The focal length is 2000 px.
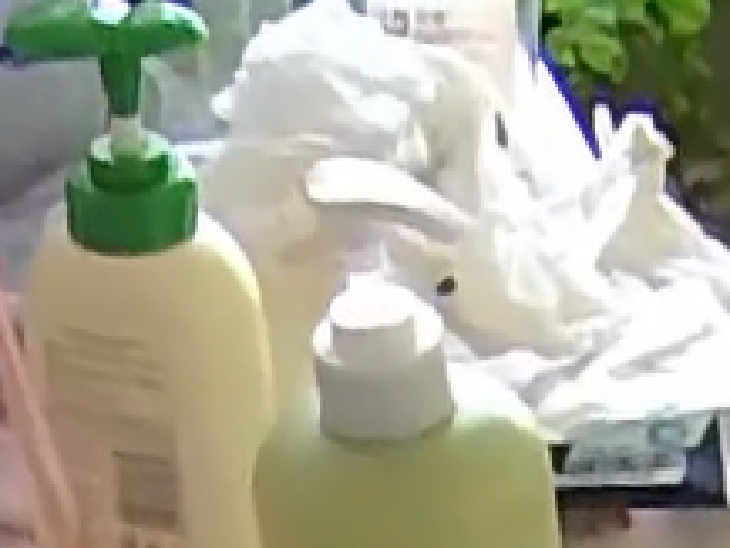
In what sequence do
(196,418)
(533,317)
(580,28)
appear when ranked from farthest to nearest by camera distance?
(580,28) → (533,317) → (196,418)

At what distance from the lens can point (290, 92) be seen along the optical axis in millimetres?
620

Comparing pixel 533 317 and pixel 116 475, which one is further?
pixel 533 317

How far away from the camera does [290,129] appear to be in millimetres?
614

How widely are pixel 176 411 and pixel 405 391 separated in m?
0.107

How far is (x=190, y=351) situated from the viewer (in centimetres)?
54.6

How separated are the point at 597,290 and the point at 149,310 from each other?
0.203m

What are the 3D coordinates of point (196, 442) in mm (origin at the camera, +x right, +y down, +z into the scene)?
(-46, 47, 552)

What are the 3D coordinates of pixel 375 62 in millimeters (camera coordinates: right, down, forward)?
(3, -69, 653)

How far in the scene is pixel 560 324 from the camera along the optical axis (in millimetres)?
667

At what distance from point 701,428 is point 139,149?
0.662ft

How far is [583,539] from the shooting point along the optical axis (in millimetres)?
613

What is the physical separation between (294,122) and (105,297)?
10.5 cm

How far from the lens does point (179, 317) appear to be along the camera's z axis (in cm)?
54.5

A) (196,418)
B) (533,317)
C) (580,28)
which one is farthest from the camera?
(580,28)

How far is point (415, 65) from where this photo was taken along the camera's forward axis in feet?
2.181

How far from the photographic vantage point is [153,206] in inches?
21.01

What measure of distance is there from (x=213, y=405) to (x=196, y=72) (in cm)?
32.8

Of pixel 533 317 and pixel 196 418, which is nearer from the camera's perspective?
pixel 196 418

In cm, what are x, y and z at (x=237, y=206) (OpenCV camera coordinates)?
(-3.8, -2.0, 60.0)

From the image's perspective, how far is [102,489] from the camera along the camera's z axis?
1.880 feet

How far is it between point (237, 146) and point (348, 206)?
0.169 meters
